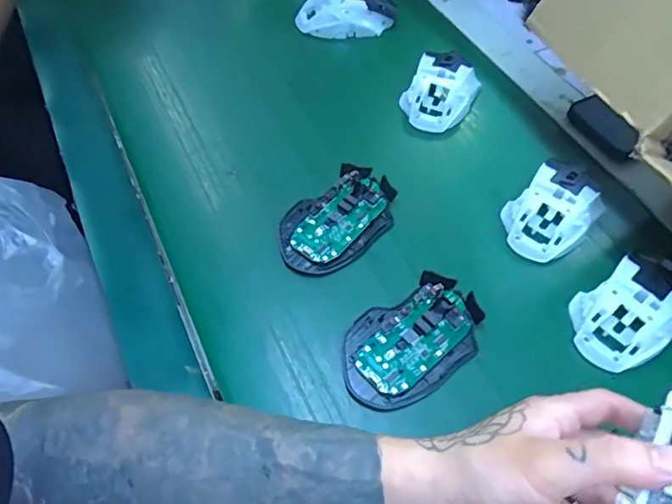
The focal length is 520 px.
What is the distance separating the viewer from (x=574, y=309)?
1.333 feet

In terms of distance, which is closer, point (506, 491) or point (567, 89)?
point (506, 491)

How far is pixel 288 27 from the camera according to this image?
24.79 inches

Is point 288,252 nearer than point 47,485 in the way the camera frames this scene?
No

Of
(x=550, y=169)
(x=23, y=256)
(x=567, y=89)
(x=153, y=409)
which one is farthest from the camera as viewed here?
(x=567, y=89)

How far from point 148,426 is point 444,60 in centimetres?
43.3

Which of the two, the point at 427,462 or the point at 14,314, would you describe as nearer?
the point at 427,462

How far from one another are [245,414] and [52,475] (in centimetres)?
10.6

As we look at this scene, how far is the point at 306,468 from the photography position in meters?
0.278

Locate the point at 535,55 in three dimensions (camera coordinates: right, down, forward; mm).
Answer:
(227, -223, 596)

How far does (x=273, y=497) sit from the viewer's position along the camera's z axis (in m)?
0.280

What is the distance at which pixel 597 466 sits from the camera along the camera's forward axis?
22.8 centimetres

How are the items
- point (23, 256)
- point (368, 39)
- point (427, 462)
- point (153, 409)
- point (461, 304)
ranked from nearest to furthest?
point (427, 462) < point (153, 409) < point (461, 304) < point (23, 256) < point (368, 39)

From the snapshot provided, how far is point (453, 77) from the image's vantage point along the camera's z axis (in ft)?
1.710

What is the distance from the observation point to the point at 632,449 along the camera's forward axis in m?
0.227

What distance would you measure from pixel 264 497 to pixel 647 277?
31.2 centimetres

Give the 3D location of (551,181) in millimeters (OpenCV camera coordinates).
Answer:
(182, -60, 441)

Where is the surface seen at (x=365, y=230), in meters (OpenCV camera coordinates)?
(0.025, -0.019, 0.451)

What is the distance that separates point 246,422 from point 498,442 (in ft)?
0.447

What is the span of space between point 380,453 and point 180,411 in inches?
4.59

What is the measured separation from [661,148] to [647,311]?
0.116m

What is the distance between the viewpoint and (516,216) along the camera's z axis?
443 millimetres

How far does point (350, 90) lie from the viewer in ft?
2.271
